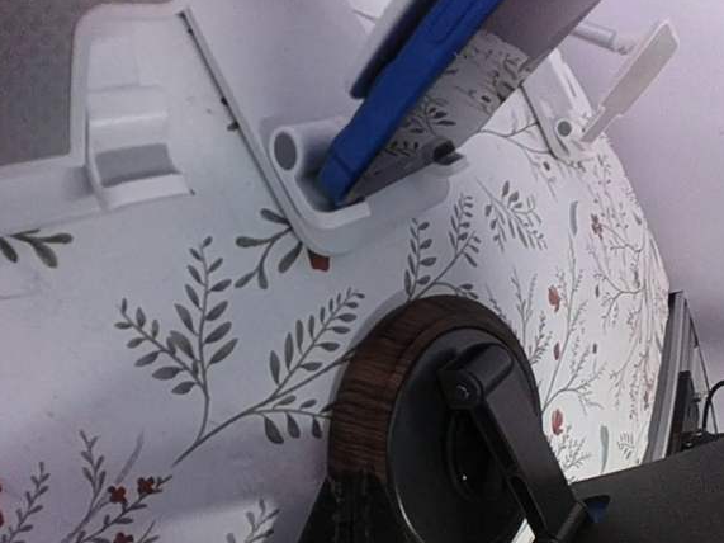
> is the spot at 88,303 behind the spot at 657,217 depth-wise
no
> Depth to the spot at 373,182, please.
about 3.8 inches
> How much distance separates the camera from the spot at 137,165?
about 2.7 inches
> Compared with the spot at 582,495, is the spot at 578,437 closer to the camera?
no
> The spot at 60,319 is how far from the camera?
about 2.8 inches
